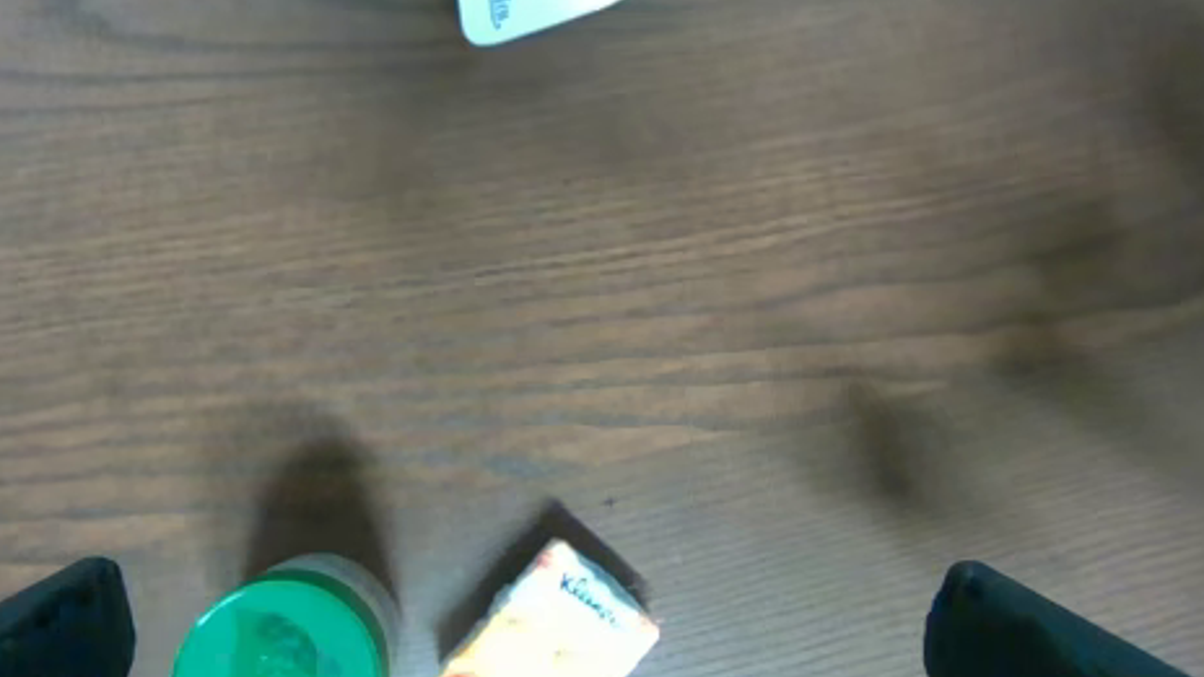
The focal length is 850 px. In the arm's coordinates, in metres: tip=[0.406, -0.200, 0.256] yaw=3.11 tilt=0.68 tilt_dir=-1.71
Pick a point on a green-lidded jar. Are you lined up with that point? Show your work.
Green-lidded jar: pixel (289, 649)
Spot straight below the gripper: (463, 530)
Gap right in the image ~ -0.055 m
Gap up in the image ~ -0.033 m
Image right, in the arm's axes = (cos(yaw), sin(yaw)) = (cos(3.11), sin(3.11)) = (-1.000, 0.032)
Image up, in the arm's axes = (-sin(yaw), cos(yaw)) = (-0.032, -1.000)
Move = gap right * image right + gap up * image up = -0.055 * (-1.000, 0.032) + (-0.033) * (-0.032, -1.000) = (0.056, 0.031) m
Goal = tip + move = (0.406, -0.200) + (0.056, 0.031) = (0.462, -0.169) m
Length of the move = sqrt(0.056**2 + 0.031**2) = 0.064 m
Lined up (within 0.02 m)? 0.064 >= 0.02, so no
